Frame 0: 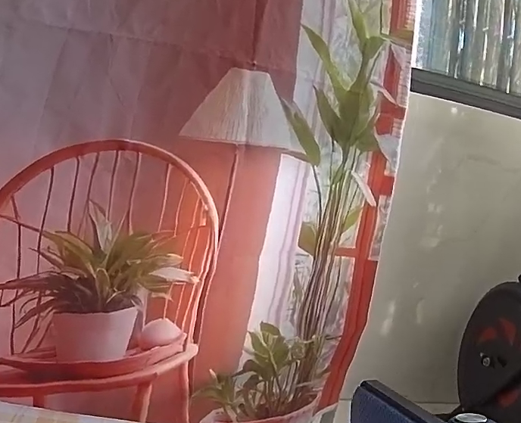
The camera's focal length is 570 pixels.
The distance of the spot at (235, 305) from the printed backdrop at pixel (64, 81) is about 512 mm.
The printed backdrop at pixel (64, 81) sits 675 mm from the camera.
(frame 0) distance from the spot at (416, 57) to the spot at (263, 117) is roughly 993 mm
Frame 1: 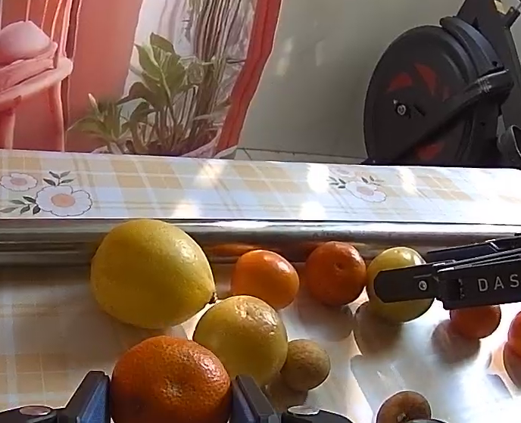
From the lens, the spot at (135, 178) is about 422 mm away.
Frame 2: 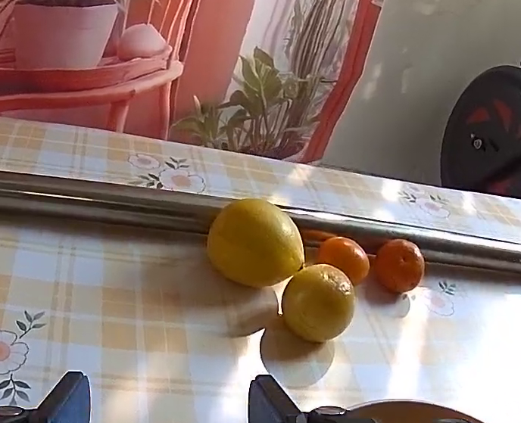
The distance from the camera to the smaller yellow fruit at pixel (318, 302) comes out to 331 mm.
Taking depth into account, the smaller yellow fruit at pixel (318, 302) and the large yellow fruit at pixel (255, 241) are 54 mm apart.
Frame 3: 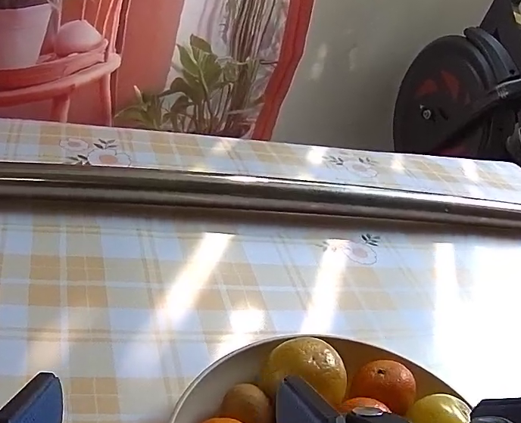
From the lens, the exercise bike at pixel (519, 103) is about 1237 mm away.
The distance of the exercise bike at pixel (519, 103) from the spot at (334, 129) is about 641 mm.
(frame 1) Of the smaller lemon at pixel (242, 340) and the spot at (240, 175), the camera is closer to the smaller lemon at pixel (242, 340).
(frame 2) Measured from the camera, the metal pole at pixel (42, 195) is 355 mm away.
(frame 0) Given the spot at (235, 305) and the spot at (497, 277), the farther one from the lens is the spot at (497, 277).
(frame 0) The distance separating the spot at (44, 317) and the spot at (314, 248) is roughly 554 mm.
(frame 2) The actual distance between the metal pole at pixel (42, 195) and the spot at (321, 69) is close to 790 mm.
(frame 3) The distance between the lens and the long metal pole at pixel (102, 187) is 408 mm.
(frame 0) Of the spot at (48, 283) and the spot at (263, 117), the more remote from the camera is the spot at (263, 117).
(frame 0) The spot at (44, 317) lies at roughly 738 mm from the camera.
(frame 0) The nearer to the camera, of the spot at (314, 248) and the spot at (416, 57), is the spot at (314, 248).
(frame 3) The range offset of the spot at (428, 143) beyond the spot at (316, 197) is 1018 mm.
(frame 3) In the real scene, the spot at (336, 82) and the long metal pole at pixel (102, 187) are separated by 1364 mm, point to point.
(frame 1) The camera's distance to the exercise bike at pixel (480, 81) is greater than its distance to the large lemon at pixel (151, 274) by 916 mm.
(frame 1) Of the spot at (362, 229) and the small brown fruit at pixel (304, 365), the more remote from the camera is the spot at (362, 229).
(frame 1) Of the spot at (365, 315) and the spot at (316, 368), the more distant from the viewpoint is the spot at (365, 315).
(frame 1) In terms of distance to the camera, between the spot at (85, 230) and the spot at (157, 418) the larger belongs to the spot at (85, 230).
